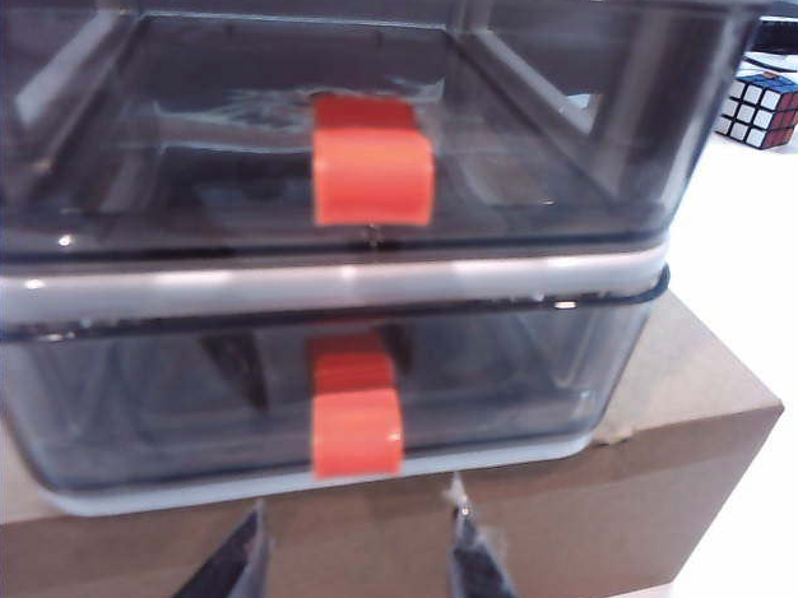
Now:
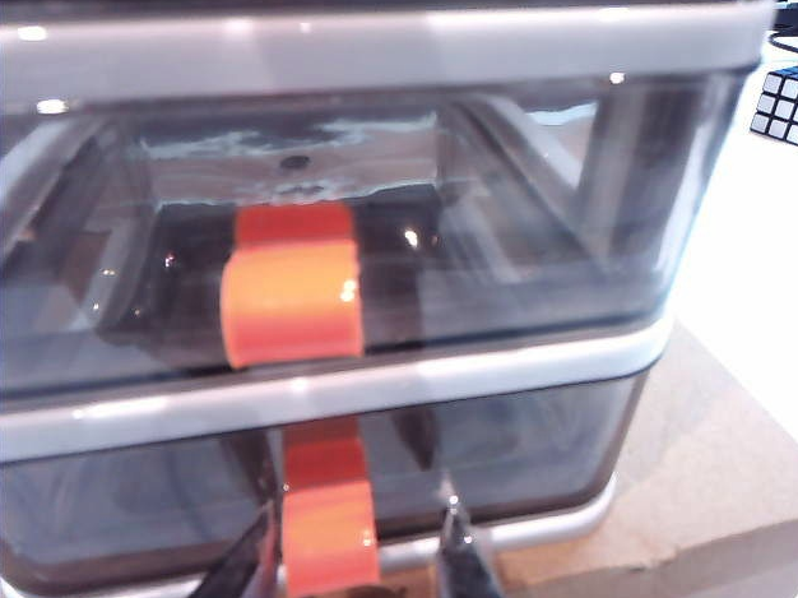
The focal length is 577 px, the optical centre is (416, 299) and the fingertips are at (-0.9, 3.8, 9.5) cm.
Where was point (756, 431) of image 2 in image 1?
[714, 361]
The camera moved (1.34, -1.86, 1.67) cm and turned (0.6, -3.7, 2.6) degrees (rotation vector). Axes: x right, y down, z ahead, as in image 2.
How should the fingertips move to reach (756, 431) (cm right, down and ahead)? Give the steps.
Match in image 1: (714, 361)
Lens distortion: small
Without the rotation = (714, 361) rotated by (-0.6, 3.7, -2.6) degrees = (766, 355)
Disparity in y = 355 - 431 = -76 px
Pixels from centre = 355 - 299 = 56 px
Depth = (focal length · move down - pixels from centre · move ahead) / disparity = (577 · (-1.86) - 56 · 1.67) / (-76) = (-1073.22 - 93.52) / (-76) = -1166.74 / (-76) = 15.4 cm
Right of the camera = (x - centre x) · depth / focal length = (756 - 416) · 15.4 / 577 = 9.1 cm
Down from the camera = (y - centre y) · depth / focal length = (431 - 299) · 15.4 / 577 = 3.5 cm
Offset = (right, down, depth) - fingertips = (9.1, 3.5, 15.4) - (-0.9, 3.8, 9.5) = (10.0, -0.3, 5.9) cm
Between the fingers? no
